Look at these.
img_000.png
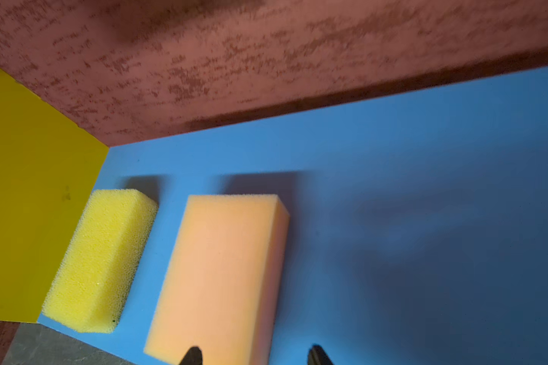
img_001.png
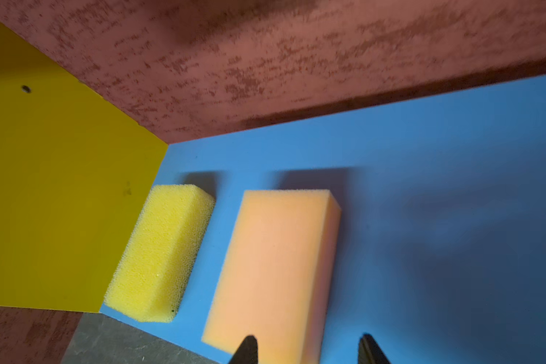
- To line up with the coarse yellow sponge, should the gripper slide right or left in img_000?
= left
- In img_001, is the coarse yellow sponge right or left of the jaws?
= left
